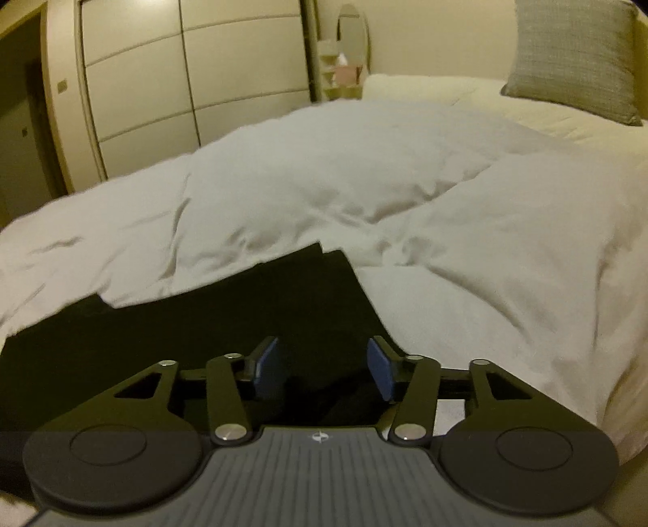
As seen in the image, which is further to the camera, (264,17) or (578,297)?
(264,17)

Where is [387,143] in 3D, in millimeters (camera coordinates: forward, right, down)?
(532, 119, -253)

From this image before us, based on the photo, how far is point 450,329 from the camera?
0.721 ft

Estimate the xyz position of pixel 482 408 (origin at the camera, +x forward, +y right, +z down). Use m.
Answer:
(0.062, 0.038, 0.032)

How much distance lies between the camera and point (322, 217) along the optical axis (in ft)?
1.321

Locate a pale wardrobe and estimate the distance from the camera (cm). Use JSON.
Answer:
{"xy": [182, 81], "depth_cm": 154.8}

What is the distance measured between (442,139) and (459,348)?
493 millimetres

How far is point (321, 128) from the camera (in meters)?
0.608

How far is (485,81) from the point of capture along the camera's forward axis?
687 mm

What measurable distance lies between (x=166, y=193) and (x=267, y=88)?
1548 millimetres

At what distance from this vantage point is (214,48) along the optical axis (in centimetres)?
149.8

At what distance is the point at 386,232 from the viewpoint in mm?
390

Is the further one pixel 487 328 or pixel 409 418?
pixel 487 328

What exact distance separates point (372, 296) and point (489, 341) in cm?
11.7

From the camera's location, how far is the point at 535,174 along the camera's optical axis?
0.352 m

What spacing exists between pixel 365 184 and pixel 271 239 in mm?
166

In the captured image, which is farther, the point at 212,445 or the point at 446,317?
the point at 446,317

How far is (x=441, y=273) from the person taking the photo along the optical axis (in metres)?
0.293

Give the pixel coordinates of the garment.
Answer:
(227, 320)

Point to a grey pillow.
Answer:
(570, 61)
